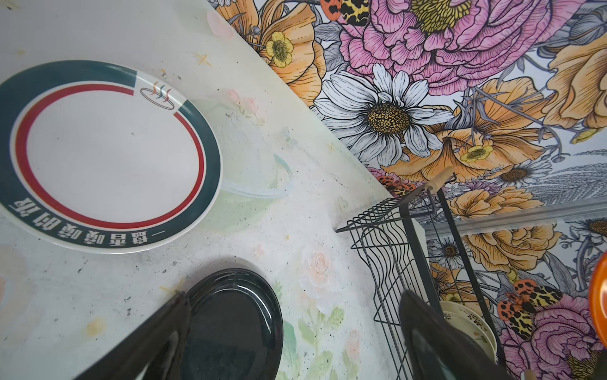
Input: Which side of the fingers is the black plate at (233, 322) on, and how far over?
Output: Left by 73 millimetres.
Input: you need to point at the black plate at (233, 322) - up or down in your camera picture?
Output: Down.
